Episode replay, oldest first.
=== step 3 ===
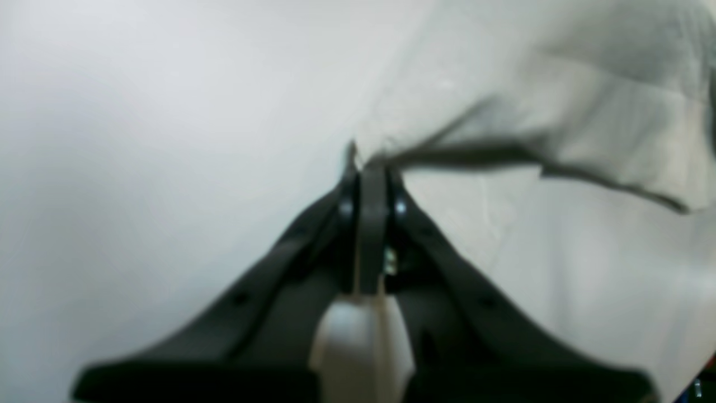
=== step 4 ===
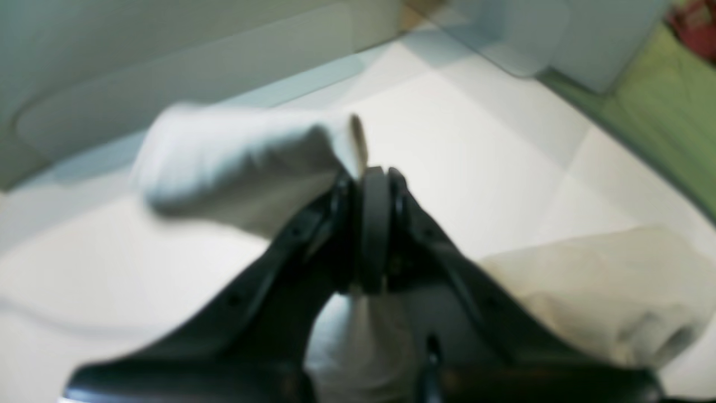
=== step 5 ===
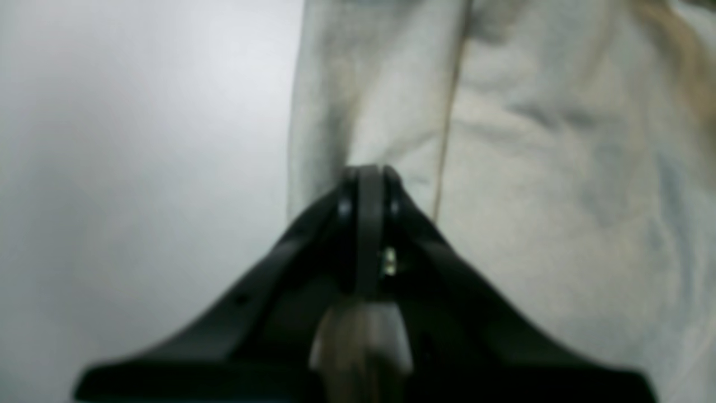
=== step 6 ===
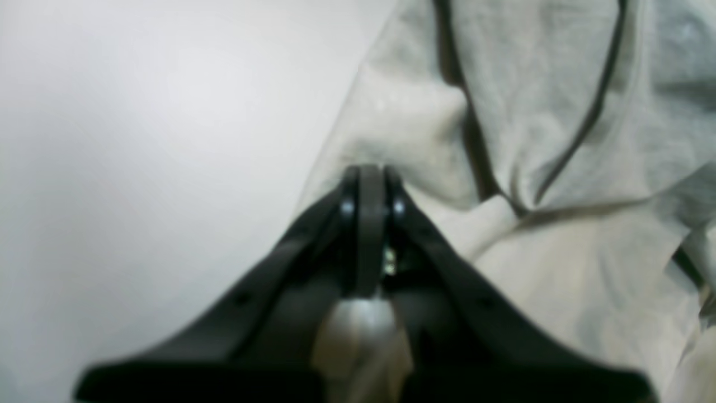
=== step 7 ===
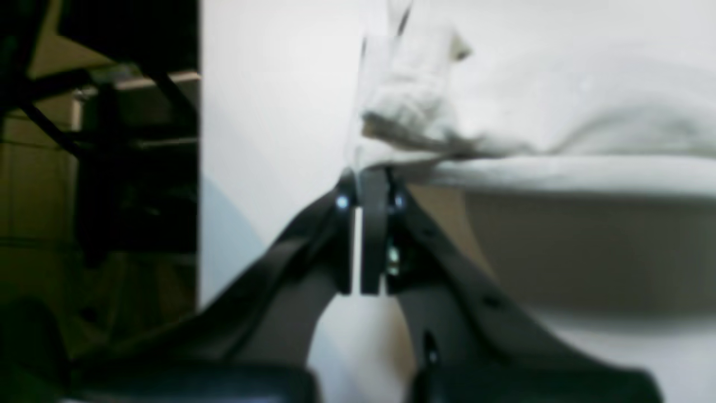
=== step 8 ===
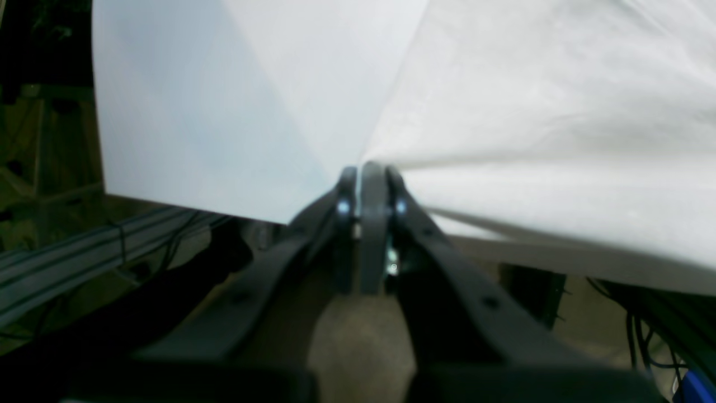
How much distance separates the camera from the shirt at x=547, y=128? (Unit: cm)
14.9 cm.
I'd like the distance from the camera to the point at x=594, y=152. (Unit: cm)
14.9 cm.
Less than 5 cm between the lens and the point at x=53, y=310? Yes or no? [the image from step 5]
No.
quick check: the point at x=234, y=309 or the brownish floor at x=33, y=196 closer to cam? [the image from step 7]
The point at x=234, y=309.
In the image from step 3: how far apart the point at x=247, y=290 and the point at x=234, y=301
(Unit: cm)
0.4 cm.
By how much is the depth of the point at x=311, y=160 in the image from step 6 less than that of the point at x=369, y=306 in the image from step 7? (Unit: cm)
9.5 cm.
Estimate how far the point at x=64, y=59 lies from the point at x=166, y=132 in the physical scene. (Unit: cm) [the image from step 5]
4.3 cm.
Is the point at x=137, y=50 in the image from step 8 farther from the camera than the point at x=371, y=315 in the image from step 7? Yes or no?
No.
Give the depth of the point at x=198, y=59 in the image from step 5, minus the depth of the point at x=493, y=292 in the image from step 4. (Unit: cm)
5.2 cm.
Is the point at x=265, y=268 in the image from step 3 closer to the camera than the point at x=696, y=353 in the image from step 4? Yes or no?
Yes.
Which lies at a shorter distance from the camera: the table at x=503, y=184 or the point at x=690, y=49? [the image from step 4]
The table at x=503, y=184.
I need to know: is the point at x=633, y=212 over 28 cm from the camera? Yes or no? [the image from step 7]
No.
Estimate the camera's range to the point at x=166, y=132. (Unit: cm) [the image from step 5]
12.0 cm.
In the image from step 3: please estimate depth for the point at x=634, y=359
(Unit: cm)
18.2 cm.
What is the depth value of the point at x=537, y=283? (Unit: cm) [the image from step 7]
20.1 cm.
